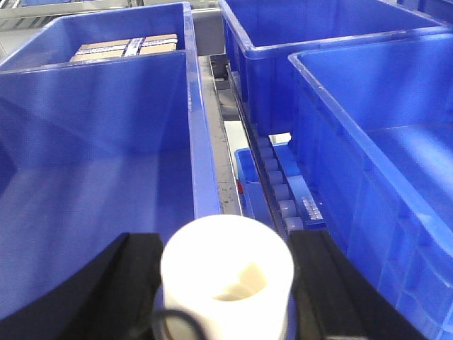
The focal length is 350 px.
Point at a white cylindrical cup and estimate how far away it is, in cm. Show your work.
Position in the image: (226, 276)
Opposite edges: (161, 277), (293, 277)
Size in pixels = 293 - 161 = 132 px
Real size ≈ 3.3 cm
Depth = focal length * real size / size in pixels = 350 * 3.3 / 132 = 8.8 cm
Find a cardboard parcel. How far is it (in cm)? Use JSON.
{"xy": [128, 47], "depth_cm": 88.4}
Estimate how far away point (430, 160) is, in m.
0.561
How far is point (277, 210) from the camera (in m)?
0.489
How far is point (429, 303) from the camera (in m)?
0.253
